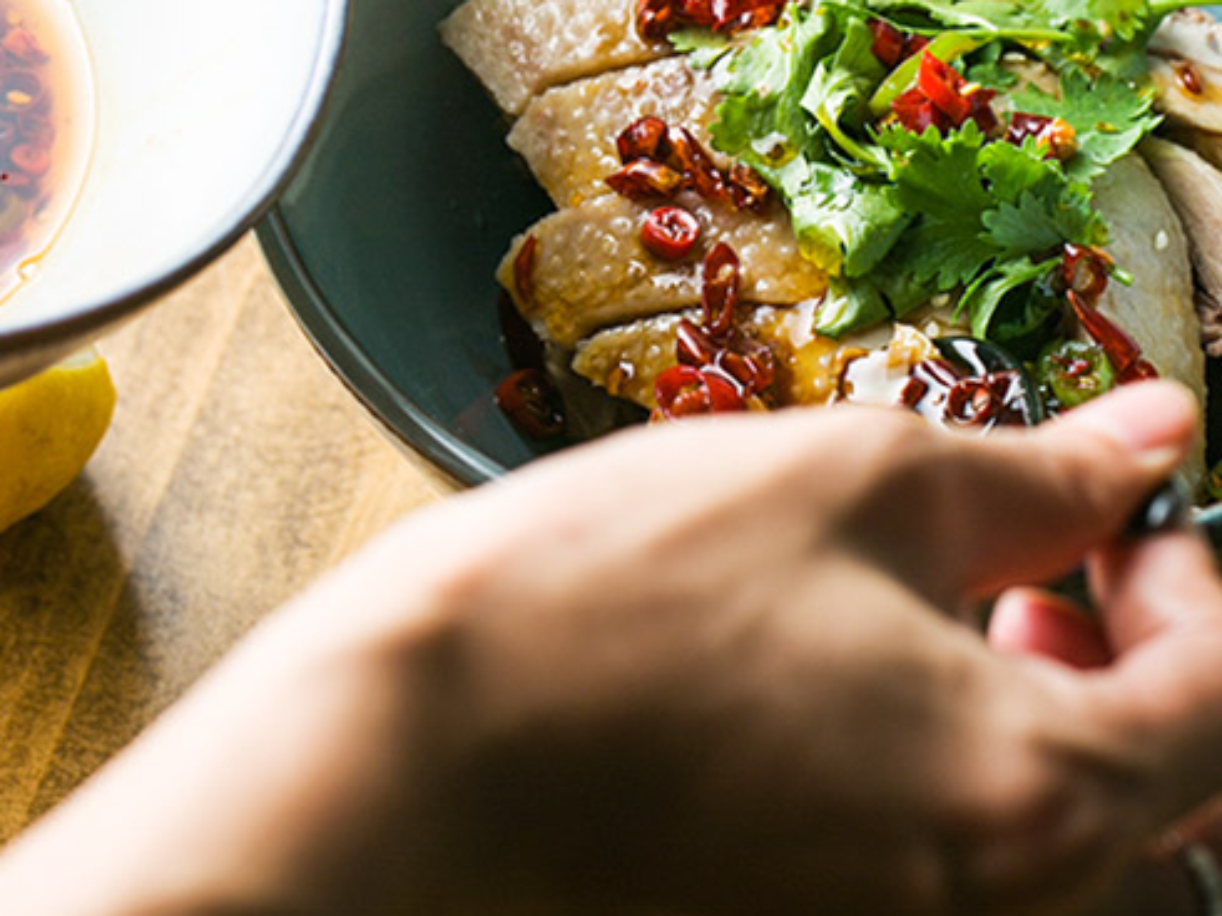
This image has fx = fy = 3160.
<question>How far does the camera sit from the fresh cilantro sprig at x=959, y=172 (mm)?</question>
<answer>461 mm.</answer>
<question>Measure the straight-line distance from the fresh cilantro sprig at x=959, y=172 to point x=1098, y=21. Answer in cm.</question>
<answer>Roughly 4.7 cm.</answer>
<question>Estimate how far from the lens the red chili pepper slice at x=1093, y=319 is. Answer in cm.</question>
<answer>Depth: 45.9 cm.</answer>
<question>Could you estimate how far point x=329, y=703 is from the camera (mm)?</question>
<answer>329 mm or so.</answer>
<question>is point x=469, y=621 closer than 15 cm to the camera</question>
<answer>no</answer>
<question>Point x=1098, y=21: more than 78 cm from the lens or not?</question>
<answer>no</answer>
